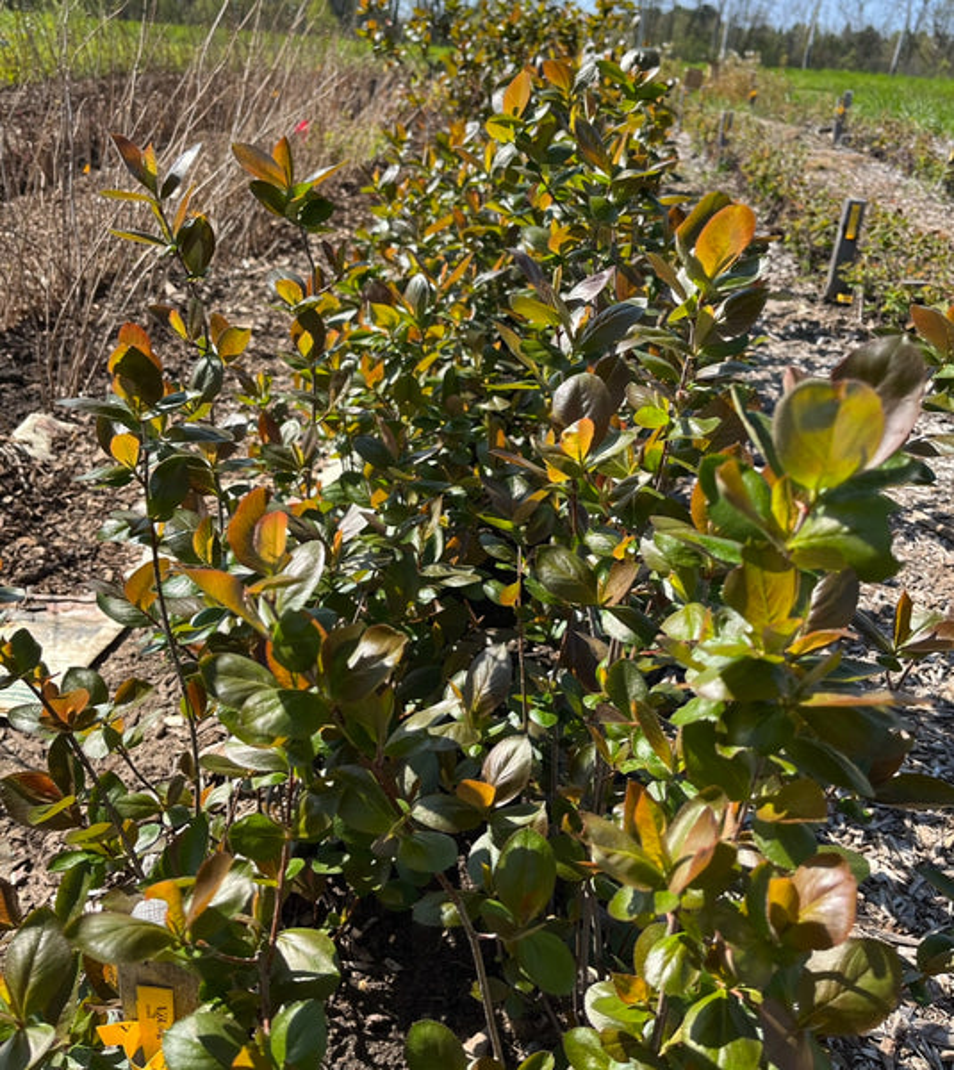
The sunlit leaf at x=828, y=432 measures 4 centimeters across.
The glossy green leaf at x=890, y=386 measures 4 centimeters across.
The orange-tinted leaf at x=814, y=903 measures 4 centimeters across.
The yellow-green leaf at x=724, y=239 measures 3 centimeters across.
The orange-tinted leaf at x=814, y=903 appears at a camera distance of 49 centimeters.
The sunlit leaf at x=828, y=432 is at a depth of 43 centimeters.
